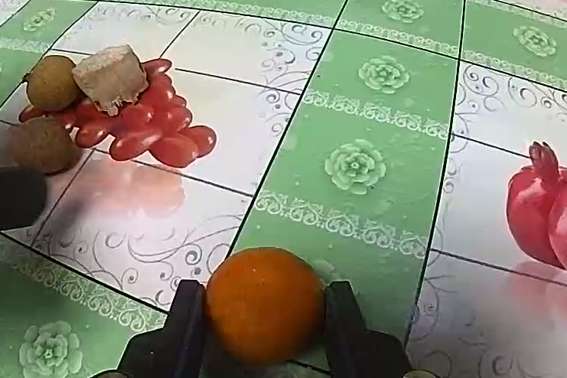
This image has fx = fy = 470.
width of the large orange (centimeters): 3
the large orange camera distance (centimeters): 11
